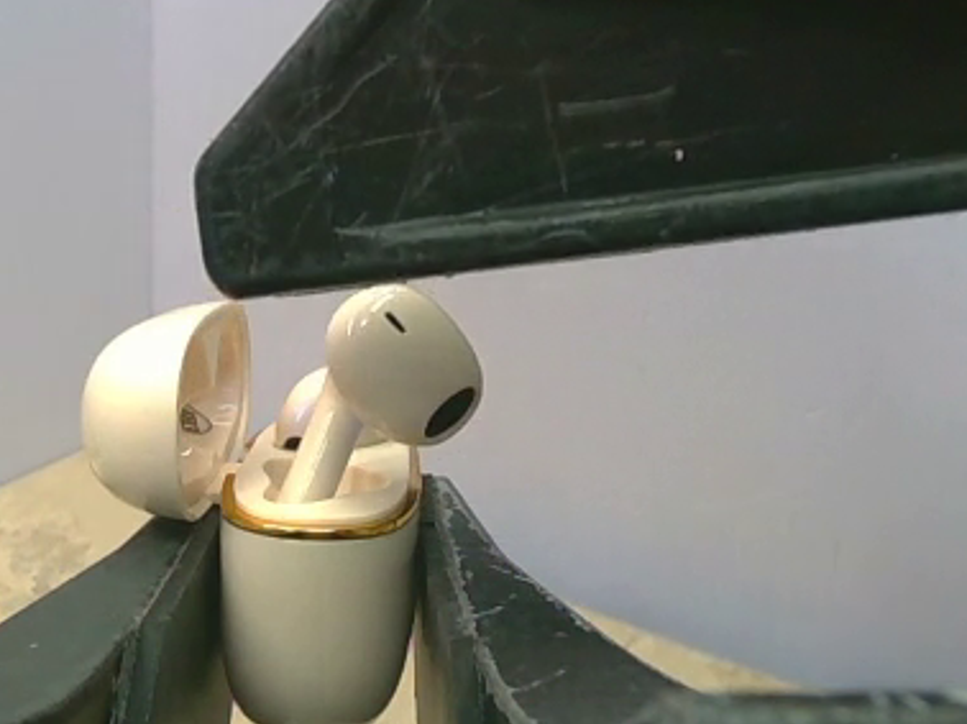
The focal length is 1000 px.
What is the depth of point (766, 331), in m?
0.66
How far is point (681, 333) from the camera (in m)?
0.69
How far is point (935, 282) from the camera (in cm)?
60.0
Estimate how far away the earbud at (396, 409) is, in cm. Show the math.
True size ≈ 1.6 cm
Endpoints: (321, 387), (458, 427)
Size in pixels = √((458 − 321)² + (427 − 387)²) = 143 px
Depth = focal length × true size ÷ size in pixels = 1000 × 1.6 ÷ 143 = 11.2 cm
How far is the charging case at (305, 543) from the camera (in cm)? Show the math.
True size ≈ 5.0 cm
Endpoints: (164, 315), (395, 687)
Size in pixels = √((395 − 164)² + (687 − 315)²) = 438 px
Depth = focal length × true size ÷ size in pixels = 1000 × 5.0 ÷ 438 = 11.4 cm
